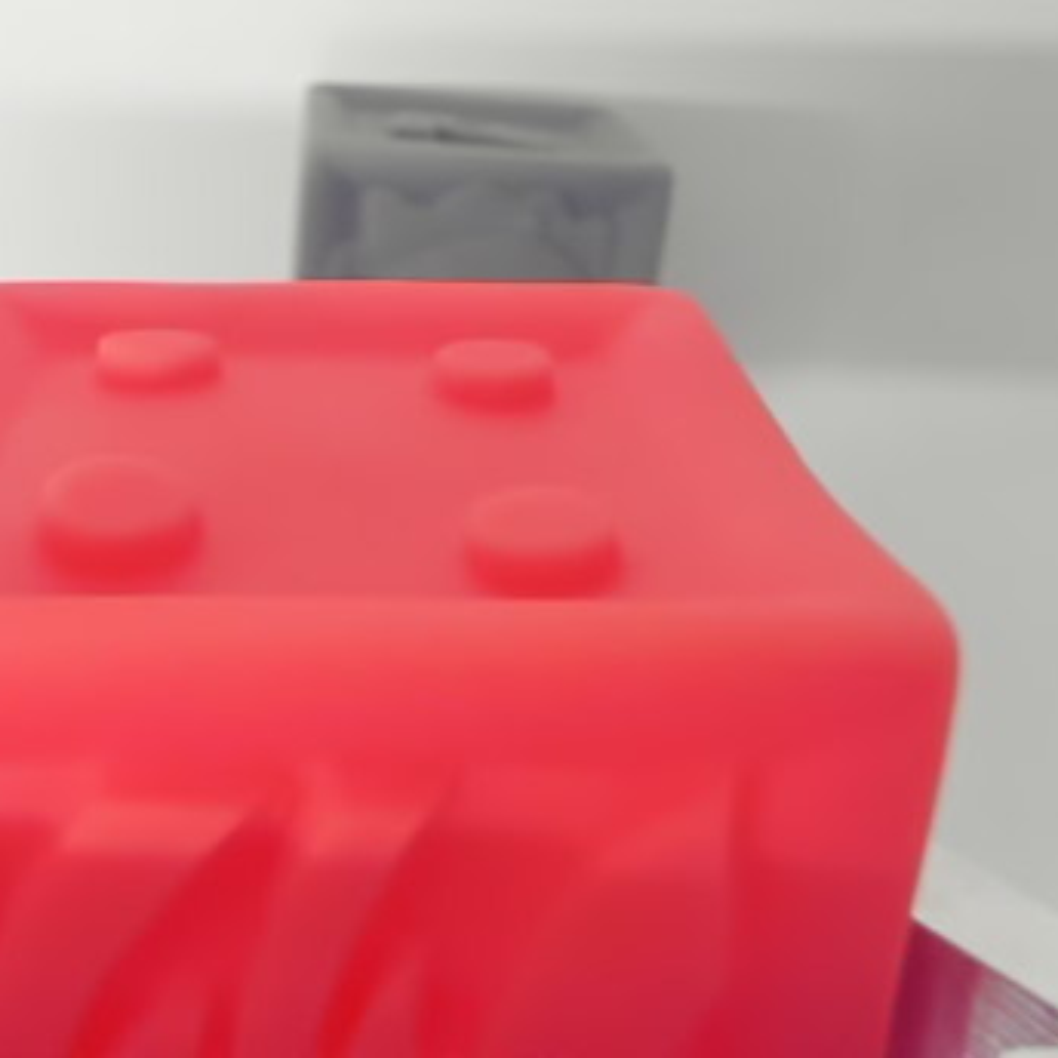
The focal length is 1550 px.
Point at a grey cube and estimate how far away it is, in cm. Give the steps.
Location: (429, 182)
Edges: (306, 182), (672, 186)
Size in pixels = √((672 - 306)² + (186 - 182)²) = 366 px
Physical size ≈ 5.3 cm
Depth = focal length · physical size / size in pixels = 1550 · 5.3 / 366 = 22.4 cm
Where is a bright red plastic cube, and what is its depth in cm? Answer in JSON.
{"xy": [272, 672], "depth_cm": 6.8}
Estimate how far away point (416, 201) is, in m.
0.230
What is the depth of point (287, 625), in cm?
6.8
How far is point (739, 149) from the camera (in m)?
0.280
